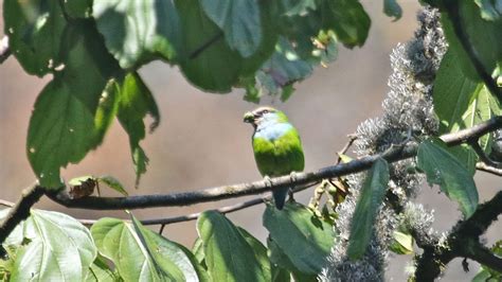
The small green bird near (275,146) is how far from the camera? 65.4 inches.
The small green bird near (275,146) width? About 2.1 inches, judging by the image.
